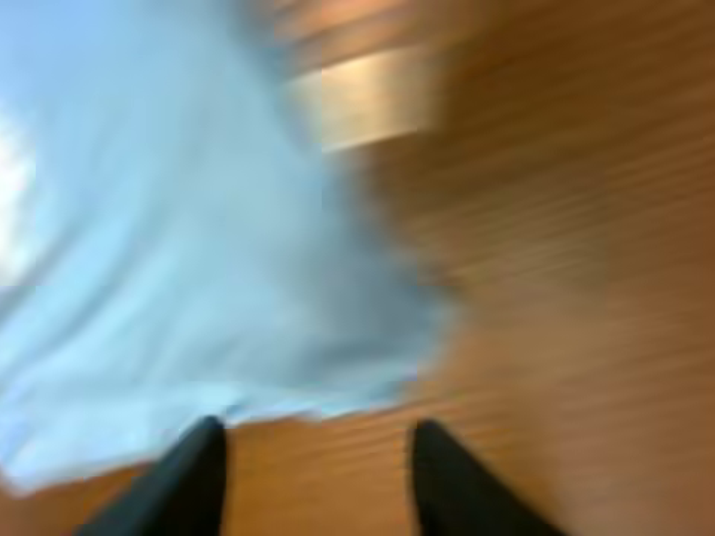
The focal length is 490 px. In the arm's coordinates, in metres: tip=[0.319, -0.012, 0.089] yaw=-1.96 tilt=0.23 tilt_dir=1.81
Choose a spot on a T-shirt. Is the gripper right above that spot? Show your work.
T-shirt: pixel (113, 255)
Going straight down, the gripper lands at: (369, 217)
Gap right in the picture ~ -0.111 m
Gap up in the picture ~ -0.029 m
Picture right, in the arm's axes = (cos(yaw), sin(yaw)) = (cos(-1.96), sin(-1.96)) = (-0.379, -0.925)
Picture up, in the arm's axes = (-sin(yaw), cos(yaw)) = (0.925, -0.379)
Move = gap right * picture right + gap up * picture up = -0.111 * (-0.379, -0.925) + (-0.029) * (0.925, -0.379) = (0.015, 0.114) m
Goal = tip + move = (0.319, -0.012) + (0.015, 0.114) = (0.334, 0.102) m
Length of the move = sqrt(0.015**2 + 0.114**2) = 0.115 m
Lined up (within 0.02 m)? 0.115 >= 0.02, so no
